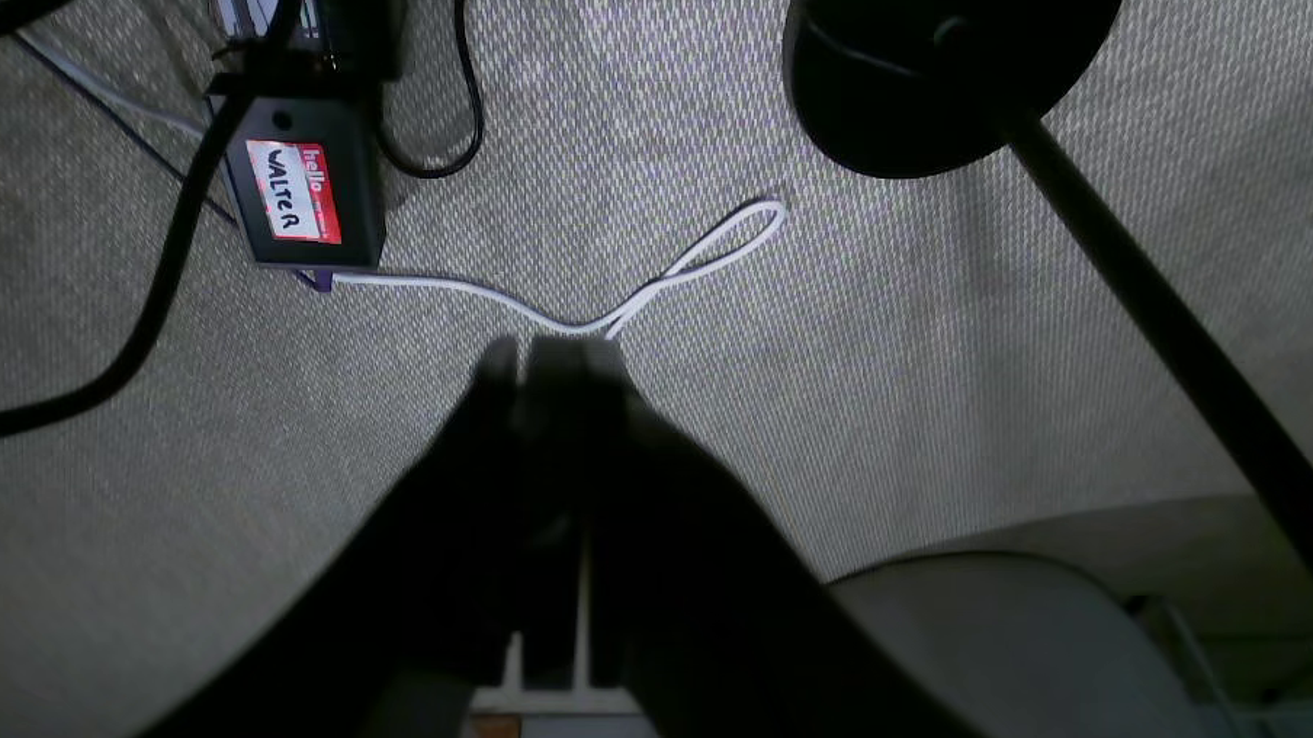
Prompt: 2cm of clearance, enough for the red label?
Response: no

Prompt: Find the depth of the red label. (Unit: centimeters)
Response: approximately 54.9cm

